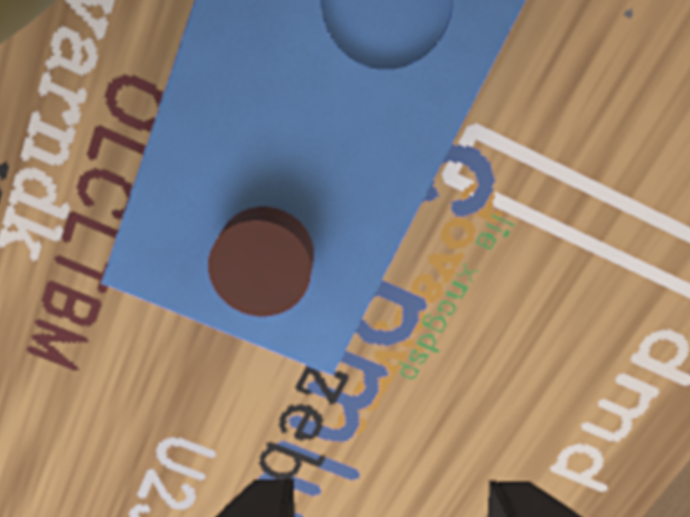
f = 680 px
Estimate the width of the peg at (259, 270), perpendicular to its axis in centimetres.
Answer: 2.6 cm.
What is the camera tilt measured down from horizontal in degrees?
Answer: 68 deg.
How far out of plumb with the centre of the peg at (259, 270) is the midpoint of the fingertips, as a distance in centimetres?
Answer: 3.8 cm.
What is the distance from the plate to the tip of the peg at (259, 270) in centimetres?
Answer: 1.2 cm.
